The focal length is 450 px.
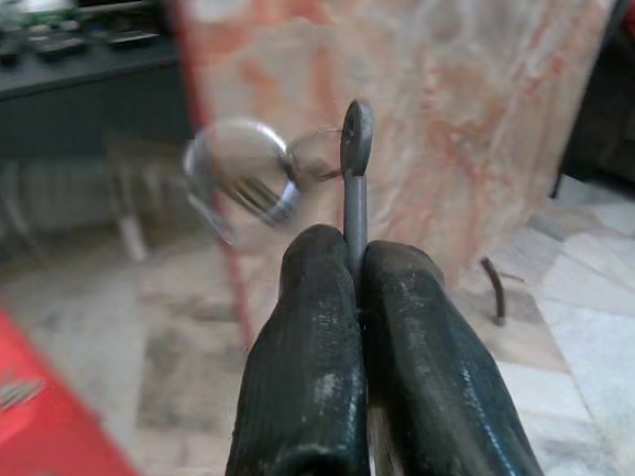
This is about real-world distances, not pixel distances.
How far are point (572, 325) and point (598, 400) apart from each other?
0.20 metres

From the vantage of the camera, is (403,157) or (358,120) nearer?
(358,120)

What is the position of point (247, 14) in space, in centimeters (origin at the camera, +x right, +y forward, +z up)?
(-5.1, 31.8, 16.1)

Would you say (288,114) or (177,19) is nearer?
(177,19)

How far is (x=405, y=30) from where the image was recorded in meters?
0.44

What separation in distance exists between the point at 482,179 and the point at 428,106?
26.6 cm

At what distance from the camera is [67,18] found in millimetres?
1003

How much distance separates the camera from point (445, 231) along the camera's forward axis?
0.73 m

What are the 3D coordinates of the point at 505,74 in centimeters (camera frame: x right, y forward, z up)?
(27.0, 63.1, 23.5)

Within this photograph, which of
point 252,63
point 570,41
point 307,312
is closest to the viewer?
point 307,312

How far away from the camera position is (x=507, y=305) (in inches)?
45.29

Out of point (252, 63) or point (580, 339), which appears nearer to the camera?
point (252, 63)

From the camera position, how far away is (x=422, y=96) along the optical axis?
508 millimetres

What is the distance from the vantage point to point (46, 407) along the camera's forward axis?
46.4 cm

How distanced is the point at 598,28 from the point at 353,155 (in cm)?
94.5

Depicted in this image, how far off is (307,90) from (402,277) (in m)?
0.34

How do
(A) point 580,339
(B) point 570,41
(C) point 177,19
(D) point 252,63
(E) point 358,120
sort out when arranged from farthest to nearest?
(A) point 580,339
(B) point 570,41
(D) point 252,63
(C) point 177,19
(E) point 358,120

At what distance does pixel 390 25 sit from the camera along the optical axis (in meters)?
0.42

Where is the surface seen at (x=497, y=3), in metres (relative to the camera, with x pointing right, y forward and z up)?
(0.219, 0.531, 0.285)

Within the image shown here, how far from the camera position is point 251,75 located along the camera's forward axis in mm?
344

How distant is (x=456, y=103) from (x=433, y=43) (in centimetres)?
11.2

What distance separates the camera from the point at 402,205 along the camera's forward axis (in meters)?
0.59

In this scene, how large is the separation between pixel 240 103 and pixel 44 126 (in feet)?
2.12
